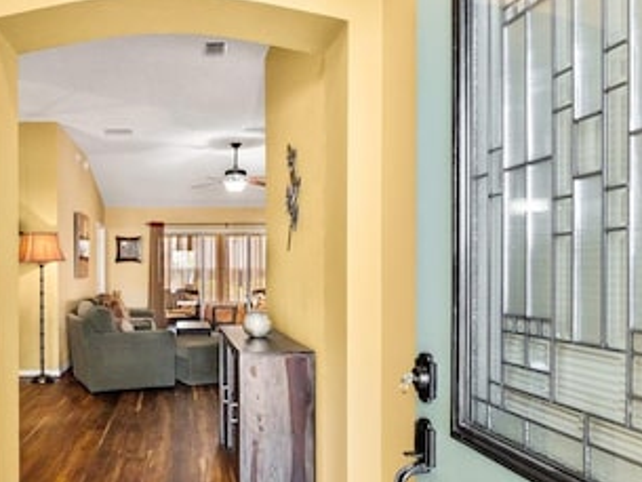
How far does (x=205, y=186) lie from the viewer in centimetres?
869

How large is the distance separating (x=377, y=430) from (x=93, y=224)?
6.91 meters

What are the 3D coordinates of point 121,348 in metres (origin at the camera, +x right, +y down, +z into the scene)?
(-1.93, 1.03, 5.29)

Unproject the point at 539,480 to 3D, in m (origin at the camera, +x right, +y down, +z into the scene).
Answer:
(0.28, 0.33, 0.86)

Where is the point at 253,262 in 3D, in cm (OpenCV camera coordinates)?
(-123, 37, 1009)

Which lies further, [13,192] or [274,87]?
[274,87]

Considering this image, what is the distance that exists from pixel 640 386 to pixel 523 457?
0.64ft

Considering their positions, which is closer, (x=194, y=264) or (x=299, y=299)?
(x=299, y=299)

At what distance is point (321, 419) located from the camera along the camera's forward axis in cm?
278

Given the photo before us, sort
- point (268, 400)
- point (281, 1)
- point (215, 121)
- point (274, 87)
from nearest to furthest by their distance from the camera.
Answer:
point (281, 1) → point (268, 400) → point (274, 87) → point (215, 121)

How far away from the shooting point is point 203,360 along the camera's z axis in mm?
5783

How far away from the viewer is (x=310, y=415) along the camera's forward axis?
2.98m

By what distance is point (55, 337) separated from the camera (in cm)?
586

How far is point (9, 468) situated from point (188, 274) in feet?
25.8

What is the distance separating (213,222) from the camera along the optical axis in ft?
31.9

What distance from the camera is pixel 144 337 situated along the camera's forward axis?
17.7 feet

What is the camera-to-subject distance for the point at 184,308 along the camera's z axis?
9.61 metres

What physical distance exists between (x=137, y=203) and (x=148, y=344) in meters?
4.26

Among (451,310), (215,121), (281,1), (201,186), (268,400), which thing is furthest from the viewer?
(201,186)

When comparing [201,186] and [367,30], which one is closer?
[367,30]

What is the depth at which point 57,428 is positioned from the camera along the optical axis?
161 inches

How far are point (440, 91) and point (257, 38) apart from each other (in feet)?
4.13

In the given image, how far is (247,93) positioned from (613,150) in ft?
14.5
